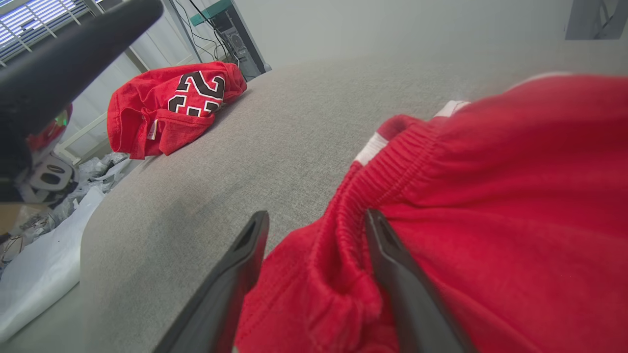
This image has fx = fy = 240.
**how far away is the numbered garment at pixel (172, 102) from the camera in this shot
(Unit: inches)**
Approximately 13.5 in

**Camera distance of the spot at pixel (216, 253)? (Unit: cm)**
Approximately 17.4 cm

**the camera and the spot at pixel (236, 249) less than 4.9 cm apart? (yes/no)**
No

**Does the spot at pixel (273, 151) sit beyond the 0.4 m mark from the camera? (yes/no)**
No

